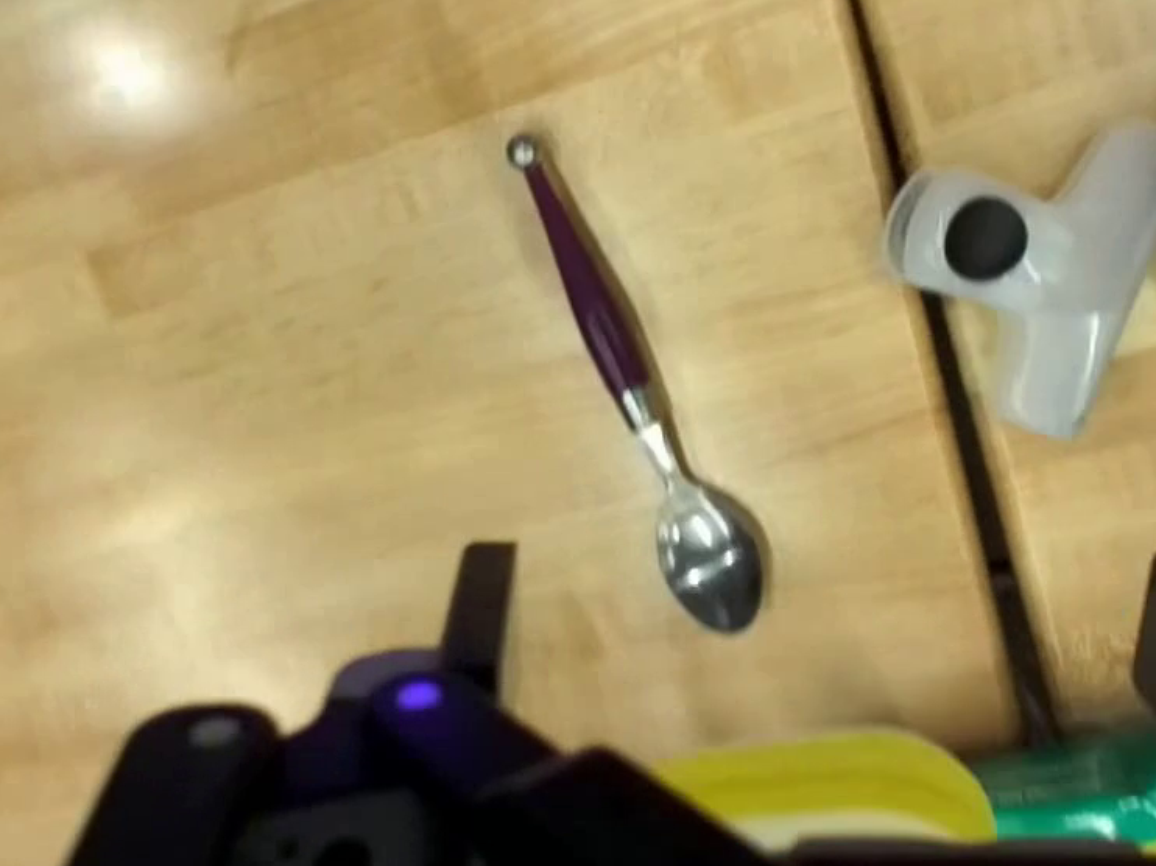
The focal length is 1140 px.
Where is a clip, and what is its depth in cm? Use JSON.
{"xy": [1075, 276], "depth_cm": 30.6}
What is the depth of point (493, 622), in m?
0.132
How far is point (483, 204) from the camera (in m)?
0.365
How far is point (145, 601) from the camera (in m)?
0.427
